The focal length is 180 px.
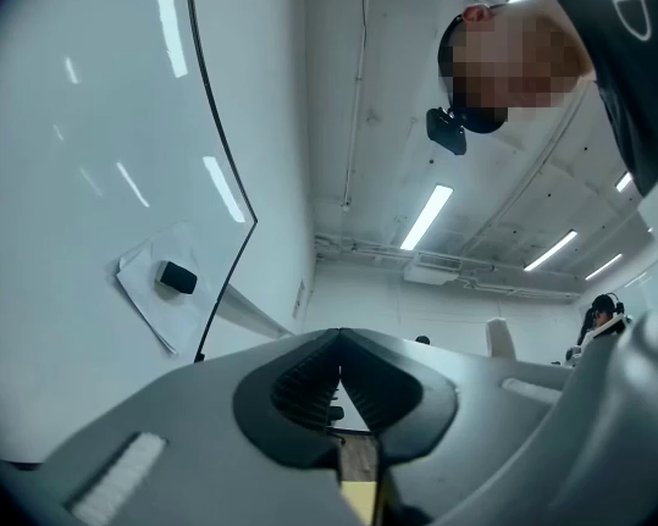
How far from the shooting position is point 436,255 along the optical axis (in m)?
3.05

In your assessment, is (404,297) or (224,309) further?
(404,297)

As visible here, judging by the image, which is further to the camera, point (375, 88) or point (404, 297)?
point (404, 297)

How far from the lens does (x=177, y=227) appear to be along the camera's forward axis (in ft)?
1.29

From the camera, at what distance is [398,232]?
3.14m

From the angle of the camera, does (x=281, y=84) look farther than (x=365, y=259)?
No

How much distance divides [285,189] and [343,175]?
0.99m

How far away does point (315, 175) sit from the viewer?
2.18 meters

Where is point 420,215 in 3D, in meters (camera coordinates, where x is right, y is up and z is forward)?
(1.117, 0.572, 2.029)

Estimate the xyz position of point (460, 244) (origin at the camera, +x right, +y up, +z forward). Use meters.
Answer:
(2.662, 0.326, 3.178)

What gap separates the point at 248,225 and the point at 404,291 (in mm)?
3619

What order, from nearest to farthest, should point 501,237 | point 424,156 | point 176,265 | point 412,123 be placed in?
point 176,265 → point 412,123 → point 424,156 → point 501,237

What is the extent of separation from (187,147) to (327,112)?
1.72 m

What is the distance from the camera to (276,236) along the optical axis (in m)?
1.48

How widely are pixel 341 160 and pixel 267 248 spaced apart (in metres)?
1.39

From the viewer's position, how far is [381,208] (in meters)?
2.72

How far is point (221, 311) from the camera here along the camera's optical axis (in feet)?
3.79

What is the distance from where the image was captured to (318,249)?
366.8 centimetres

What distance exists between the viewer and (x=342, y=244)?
3.28m

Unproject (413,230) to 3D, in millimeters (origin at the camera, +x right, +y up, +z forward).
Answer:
(1128, 432, 2278)

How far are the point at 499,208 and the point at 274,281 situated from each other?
354.6cm

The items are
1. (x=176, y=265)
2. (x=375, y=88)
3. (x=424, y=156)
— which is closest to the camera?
(x=176, y=265)

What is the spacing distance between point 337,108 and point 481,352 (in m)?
4.99
